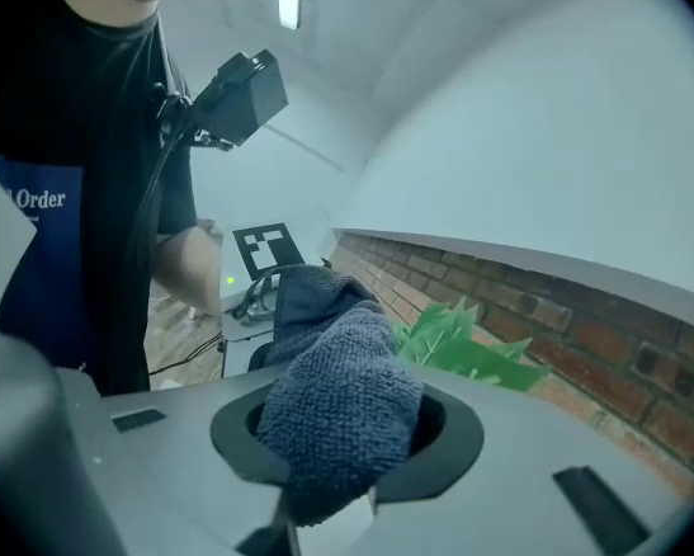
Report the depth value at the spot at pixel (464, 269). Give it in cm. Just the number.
51.0
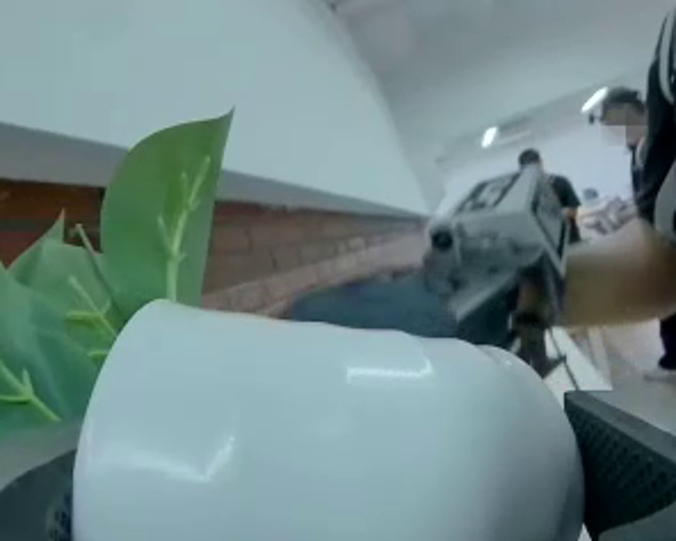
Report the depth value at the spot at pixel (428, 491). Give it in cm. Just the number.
5.2
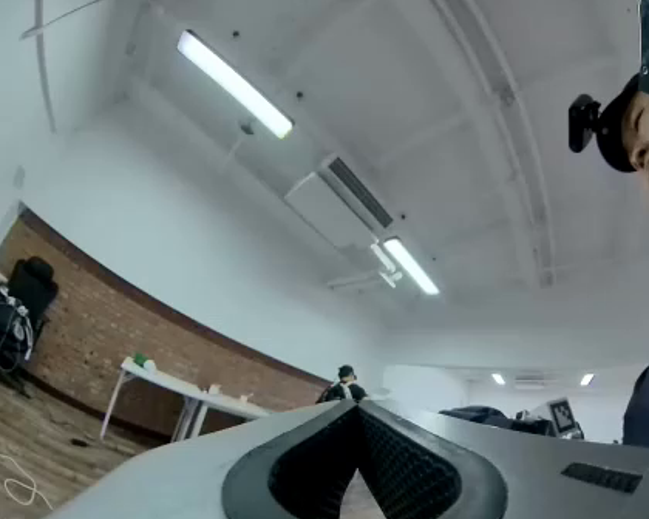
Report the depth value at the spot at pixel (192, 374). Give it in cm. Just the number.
247.3
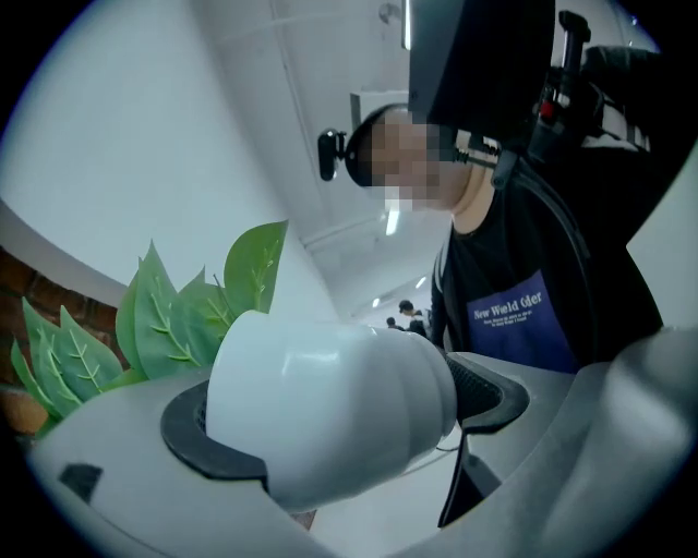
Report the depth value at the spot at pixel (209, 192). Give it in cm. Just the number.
39.6
